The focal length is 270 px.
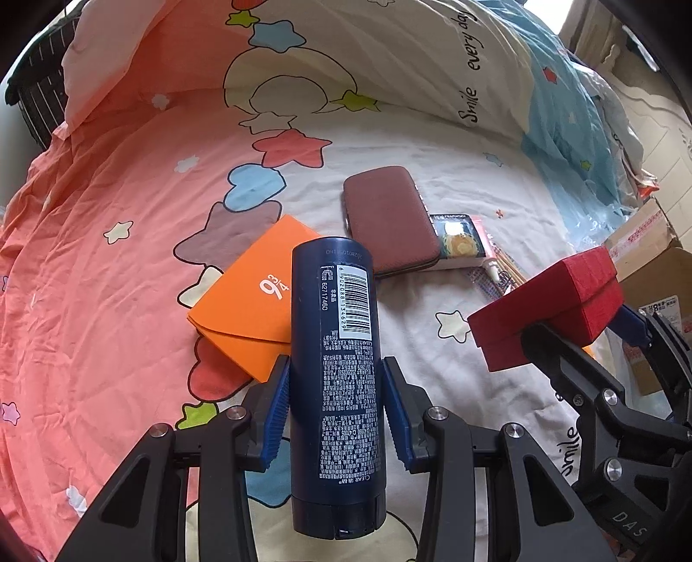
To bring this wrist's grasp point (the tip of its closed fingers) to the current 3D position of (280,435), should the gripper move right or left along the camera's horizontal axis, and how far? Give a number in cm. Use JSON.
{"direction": "left", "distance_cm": 2.0}

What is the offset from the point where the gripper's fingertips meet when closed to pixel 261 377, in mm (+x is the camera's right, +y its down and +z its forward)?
(-42, 11, 11)

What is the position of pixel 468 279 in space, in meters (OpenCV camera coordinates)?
(0.114, -0.015, 0.210)

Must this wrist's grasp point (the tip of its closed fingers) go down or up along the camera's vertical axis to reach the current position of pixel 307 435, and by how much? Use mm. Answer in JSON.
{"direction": "down", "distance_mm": 19}

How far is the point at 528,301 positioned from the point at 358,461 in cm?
9.3

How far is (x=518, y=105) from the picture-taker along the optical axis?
10.16 inches

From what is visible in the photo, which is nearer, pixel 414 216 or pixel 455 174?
pixel 414 216

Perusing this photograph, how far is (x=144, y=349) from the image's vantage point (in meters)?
0.156

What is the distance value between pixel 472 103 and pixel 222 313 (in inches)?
16.23

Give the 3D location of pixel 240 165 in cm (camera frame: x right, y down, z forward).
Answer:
(-9.5, -13.0, 23.2)

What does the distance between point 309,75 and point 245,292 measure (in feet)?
1.041

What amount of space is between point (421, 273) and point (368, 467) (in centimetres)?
15.6

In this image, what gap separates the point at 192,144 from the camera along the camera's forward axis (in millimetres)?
241

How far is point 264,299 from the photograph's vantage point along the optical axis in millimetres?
159

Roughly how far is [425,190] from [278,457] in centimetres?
26.5

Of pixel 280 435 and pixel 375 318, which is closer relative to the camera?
pixel 280 435

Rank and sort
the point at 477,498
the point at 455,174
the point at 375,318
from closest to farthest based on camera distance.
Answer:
1. the point at 375,318
2. the point at 477,498
3. the point at 455,174

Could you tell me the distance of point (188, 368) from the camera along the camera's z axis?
0.515ft

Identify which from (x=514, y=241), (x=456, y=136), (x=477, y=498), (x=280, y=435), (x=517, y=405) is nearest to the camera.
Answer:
(x=280, y=435)

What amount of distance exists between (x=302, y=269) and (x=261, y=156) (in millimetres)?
191

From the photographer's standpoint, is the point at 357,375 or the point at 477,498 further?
the point at 477,498

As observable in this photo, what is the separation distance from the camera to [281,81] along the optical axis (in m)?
0.277

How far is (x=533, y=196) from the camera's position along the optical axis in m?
0.284

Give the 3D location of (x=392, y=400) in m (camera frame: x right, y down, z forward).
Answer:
(0.021, 0.039, 0.092)

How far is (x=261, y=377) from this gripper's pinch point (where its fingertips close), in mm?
45

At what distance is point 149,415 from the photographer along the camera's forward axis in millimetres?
138

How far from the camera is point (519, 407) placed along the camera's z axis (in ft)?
0.549
